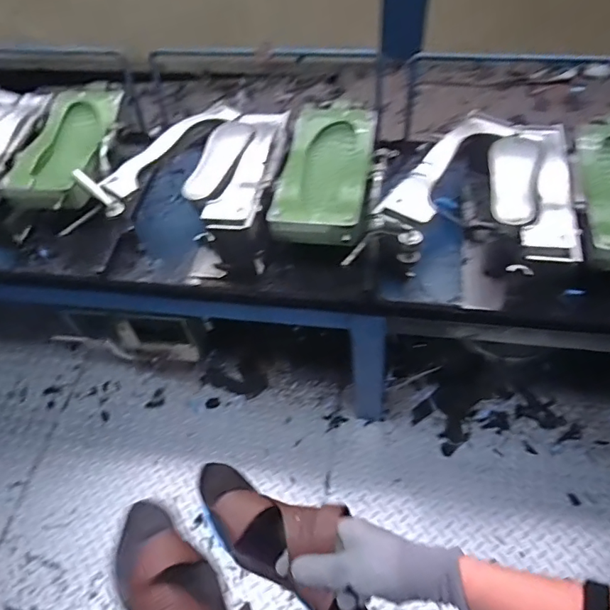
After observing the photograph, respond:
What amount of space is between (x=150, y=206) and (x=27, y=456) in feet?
3.13

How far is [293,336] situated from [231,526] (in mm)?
1292

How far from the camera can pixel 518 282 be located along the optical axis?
40.30 inches

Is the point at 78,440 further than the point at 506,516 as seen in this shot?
Yes

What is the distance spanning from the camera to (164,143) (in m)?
1.20

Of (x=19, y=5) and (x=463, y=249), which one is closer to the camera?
(x=463, y=249)

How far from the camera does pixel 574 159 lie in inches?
41.40

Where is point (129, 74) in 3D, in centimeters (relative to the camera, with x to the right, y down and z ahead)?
(-42.8, -55.6, 134.3)

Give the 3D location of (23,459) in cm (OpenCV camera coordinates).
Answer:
(-91.3, 51.6, 163.6)

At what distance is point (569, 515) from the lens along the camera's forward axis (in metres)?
1.38

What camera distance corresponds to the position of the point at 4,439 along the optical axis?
5.555ft

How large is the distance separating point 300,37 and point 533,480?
1.58 metres

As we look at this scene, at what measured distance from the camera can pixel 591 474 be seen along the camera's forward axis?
1437 mm

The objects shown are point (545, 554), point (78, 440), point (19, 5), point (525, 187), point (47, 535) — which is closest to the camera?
point (525, 187)

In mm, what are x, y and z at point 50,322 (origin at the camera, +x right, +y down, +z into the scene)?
(-977, 86, 1996)

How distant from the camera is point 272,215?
3.224 feet

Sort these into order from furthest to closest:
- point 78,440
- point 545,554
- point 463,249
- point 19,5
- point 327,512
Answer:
point 19,5, point 78,440, point 545,554, point 463,249, point 327,512

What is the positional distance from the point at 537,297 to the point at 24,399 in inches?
65.95

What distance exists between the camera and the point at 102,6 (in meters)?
1.87

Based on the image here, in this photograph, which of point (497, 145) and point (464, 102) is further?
point (464, 102)

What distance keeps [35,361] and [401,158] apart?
1.48 meters

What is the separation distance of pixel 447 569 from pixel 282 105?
160.6 cm

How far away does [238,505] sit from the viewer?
1.747ft
